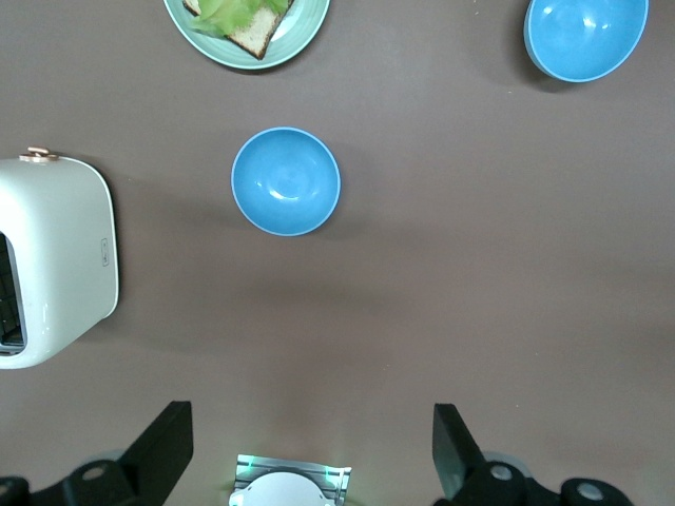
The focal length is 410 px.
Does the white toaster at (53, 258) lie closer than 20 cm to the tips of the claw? no
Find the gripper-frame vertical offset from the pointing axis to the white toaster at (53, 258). up by 3.6 cm
